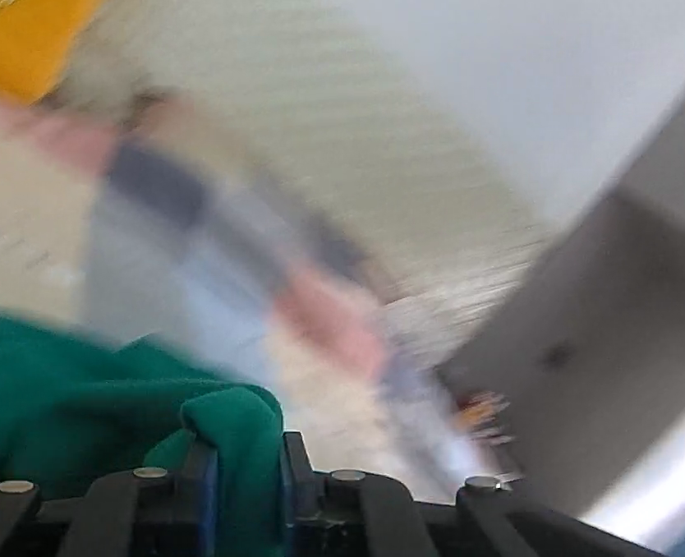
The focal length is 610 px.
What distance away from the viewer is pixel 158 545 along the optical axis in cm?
8.9

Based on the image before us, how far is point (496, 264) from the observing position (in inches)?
62.28

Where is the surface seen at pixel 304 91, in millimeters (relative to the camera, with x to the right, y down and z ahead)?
(-73, -392, 1258)

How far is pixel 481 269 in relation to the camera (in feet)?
5.145

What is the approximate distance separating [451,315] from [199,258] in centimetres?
86.1

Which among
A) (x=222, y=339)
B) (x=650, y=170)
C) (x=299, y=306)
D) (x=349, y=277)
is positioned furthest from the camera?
(x=650, y=170)

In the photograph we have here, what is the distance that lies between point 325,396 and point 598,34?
4.068 ft

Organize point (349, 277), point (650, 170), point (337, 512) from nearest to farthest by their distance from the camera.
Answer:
point (337, 512) < point (349, 277) < point (650, 170)

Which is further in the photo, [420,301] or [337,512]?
[420,301]

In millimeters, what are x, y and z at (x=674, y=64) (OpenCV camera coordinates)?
(1012, -635, 1577)

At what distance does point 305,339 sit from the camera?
101.2cm

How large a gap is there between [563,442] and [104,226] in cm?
148.6

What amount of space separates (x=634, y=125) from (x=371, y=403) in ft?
3.972

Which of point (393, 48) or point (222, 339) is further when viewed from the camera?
point (393, 48)

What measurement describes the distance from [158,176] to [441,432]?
2.327ft

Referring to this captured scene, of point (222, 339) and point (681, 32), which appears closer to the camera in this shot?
point (222, 339)

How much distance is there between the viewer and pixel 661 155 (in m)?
1.526

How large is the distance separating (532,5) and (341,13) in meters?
0.533

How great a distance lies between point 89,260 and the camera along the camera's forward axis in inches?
26.31

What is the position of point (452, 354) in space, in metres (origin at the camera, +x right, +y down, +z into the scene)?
(0.307, 0.205, 1.679)

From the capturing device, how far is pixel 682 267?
1586 mm

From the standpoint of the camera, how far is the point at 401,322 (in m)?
1.540

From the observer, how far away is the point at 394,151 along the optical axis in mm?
1372
